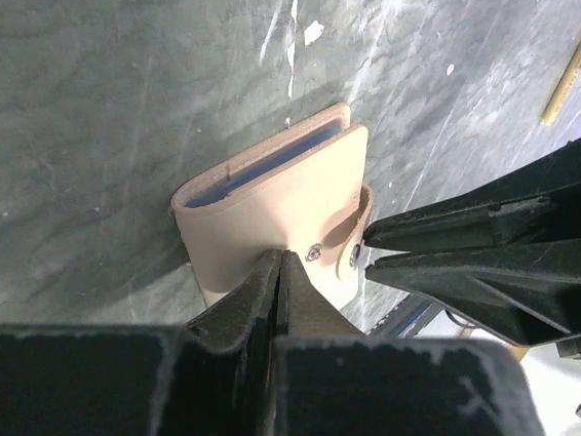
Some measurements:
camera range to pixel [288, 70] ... 13.0 centimetres
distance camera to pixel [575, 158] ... 13.7 centimetres
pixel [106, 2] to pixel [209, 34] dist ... 2.7 centimetres
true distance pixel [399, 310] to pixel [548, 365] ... 84.1 centimetres
